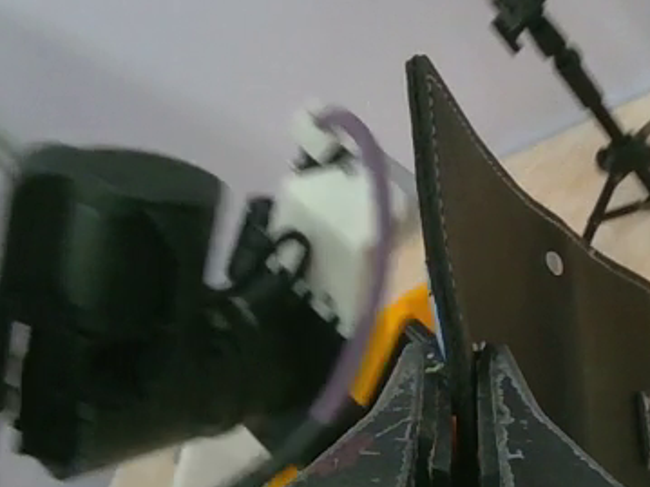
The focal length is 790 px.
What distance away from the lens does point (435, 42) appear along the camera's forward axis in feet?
2.51

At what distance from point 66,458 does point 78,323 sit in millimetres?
53

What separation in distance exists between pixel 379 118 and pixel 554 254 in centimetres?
69.9

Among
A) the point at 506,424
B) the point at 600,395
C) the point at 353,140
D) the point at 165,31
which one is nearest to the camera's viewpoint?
the point at 506,424

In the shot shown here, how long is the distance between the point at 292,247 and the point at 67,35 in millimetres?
645

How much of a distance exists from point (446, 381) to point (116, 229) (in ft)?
0.59

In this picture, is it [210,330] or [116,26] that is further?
[116,26]

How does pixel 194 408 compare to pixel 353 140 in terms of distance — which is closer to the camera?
pixel 194 408

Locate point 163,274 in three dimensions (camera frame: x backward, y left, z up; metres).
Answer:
(-0.289, 0.054, -0.011)

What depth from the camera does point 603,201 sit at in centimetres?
57.1

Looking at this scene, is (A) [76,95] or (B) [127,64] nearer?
(B) [127,64]

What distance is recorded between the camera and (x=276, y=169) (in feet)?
3.14

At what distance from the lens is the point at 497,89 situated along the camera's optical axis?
2.558ft

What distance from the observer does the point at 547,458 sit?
0.09 meters

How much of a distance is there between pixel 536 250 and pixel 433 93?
4.3 centimetres

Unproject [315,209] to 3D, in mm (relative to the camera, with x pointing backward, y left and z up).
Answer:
(-343, 2, 15)

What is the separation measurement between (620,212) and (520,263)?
0.49m

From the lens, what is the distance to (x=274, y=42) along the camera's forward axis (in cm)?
82.7

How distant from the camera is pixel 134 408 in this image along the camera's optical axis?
0.30 meters

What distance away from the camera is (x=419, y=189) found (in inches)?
5.57

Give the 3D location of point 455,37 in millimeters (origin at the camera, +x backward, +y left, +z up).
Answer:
(-753, -127, 200)

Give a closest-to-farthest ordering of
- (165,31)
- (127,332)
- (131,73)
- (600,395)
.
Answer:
(600,395)
(127,332)
(165,31)
(131,73)

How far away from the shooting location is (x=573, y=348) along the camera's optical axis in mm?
162
